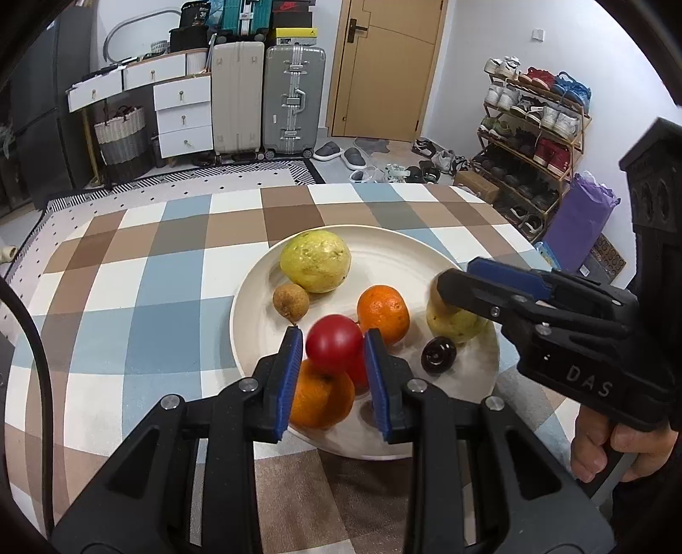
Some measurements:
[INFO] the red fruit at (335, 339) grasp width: 2.9 cm
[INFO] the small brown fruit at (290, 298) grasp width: 3.0 cm
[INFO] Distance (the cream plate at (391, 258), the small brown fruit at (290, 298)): 12.6 cm
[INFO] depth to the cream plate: 27.4 cm
